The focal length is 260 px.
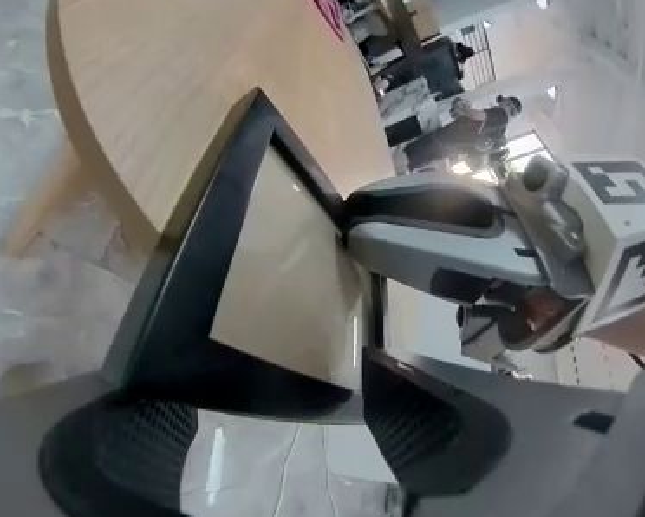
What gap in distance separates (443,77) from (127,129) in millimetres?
3389

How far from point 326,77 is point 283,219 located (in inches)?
9.12

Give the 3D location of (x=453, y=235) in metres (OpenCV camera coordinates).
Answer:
(0.066, -0.011, 0.128)

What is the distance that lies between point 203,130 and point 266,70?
0.274 feet

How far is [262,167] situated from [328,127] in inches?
5.35

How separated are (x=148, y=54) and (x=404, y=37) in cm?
230.8

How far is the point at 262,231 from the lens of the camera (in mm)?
92

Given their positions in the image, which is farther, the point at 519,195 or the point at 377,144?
the point at 377,144

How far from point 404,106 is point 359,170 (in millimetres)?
2485

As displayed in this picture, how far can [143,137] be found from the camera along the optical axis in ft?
0.195

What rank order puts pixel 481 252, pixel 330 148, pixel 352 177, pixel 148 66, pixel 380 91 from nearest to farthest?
pixel 148 66 < pixel 481 252 < pixel 330 148 < pixel 352 177 < pixel 380 91

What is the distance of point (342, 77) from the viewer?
326 mm

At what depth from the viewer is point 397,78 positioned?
8.111 ft

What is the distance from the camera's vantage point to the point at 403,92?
2287 millimetres

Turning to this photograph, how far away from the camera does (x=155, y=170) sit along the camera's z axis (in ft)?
0.206

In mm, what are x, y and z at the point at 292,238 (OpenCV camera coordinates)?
(-13, -8, 109)

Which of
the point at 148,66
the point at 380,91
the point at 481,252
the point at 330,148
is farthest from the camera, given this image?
the point at 380,91

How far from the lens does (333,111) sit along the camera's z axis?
0.760ft

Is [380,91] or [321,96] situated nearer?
[321,96]

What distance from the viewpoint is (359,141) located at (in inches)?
11.68

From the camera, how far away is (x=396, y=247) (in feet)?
0.418

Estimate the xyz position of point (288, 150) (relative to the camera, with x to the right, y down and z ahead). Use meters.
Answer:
(-0.015, -0.050, 0.112)

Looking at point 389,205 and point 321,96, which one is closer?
point 389,205
